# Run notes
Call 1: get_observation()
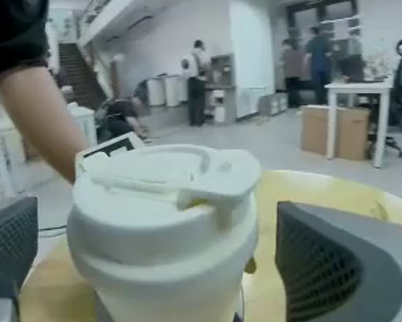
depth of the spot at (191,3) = 371 cm.
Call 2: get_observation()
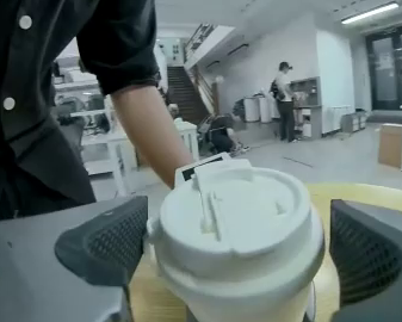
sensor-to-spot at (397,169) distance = 145 cm.
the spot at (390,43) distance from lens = 248 cm.
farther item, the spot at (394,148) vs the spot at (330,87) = The spot at (330,87).
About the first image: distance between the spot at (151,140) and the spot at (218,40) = 241 cm.
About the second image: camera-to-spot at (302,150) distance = 287 cm.
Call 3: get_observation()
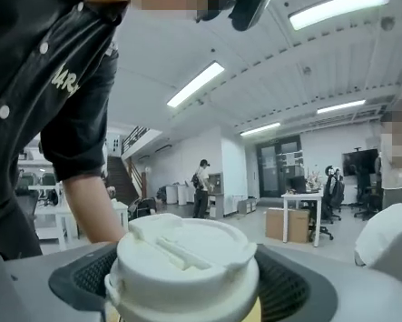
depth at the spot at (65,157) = 20 cm.
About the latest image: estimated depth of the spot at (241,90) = 286 cm.
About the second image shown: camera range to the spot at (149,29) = 27 cm.
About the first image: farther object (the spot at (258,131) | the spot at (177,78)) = The spot at (177,78).
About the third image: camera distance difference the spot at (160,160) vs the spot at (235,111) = 244 cm.
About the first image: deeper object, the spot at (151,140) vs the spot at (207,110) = The spot at (207,110).
